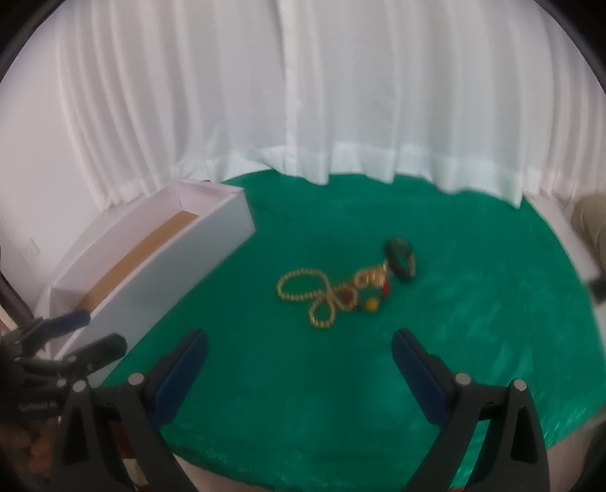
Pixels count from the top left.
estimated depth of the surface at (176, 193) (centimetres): 58
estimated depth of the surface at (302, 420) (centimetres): 21
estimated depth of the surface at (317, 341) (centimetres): 28
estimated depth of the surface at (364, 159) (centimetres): 56
